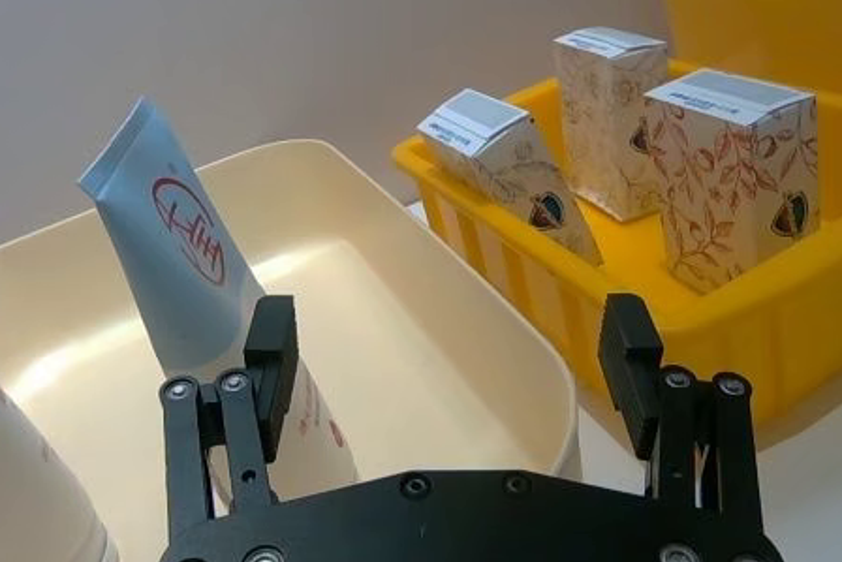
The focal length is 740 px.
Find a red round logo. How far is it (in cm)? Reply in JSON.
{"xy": [187, 218], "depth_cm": 22.8}
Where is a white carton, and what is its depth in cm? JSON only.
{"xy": [733, 143], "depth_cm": 28.8}
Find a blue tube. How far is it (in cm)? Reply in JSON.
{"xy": [194, 288], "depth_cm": 21.2}
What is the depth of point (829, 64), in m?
0.395
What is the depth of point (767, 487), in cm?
25.7
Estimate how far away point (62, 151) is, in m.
0.437
